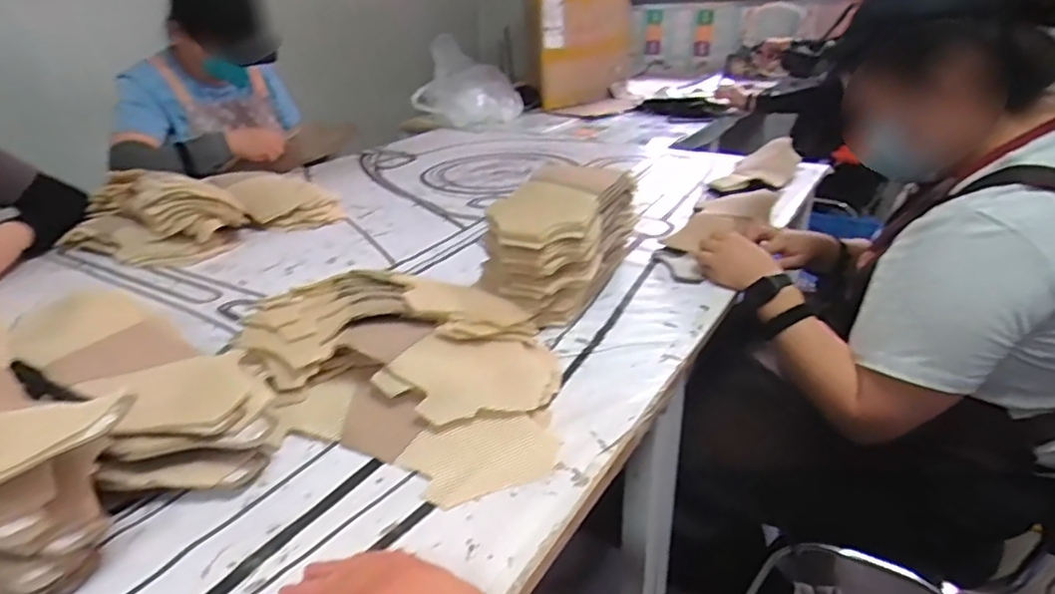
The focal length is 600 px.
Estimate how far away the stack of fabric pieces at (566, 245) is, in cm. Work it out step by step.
Endpoints: (556, 163), (556, 327)
Physical size ≈ 22.9 cm
Size in the image = 327 - 163 = 164 px
Depth = focal length * physical size / size in the image = 600 * 22.9 / 164 = 83.8 cm
